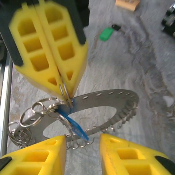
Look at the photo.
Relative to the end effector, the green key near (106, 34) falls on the right.
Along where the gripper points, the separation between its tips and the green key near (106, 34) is 30.0 cm.
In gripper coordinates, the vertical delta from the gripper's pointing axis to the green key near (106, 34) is 4.2 cm up.
